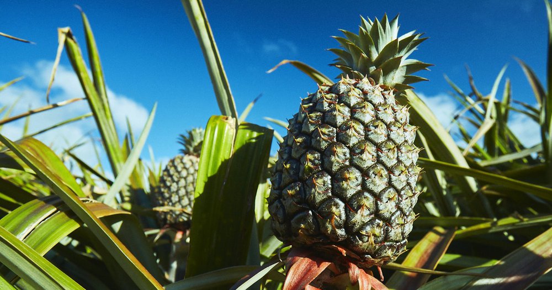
length estimate for the pineapple at pixel <351, 154> = 8.4 inches
the pineapple at pixel <351, 154> width across = 4.7 inches
length estimate for the pineapple crown at pixel <380, 53> = 4.4 inches
less depth (the sunlit leaf blade at pixel <226, 193> vs the hexagonal scale on pineapple at pixel <332, 219>) = the hexagonal scale on pineapple
the pineapple at pixel <351, 154> or the pineapple crown at pixel <380, 53> farther away = the pineapple crown
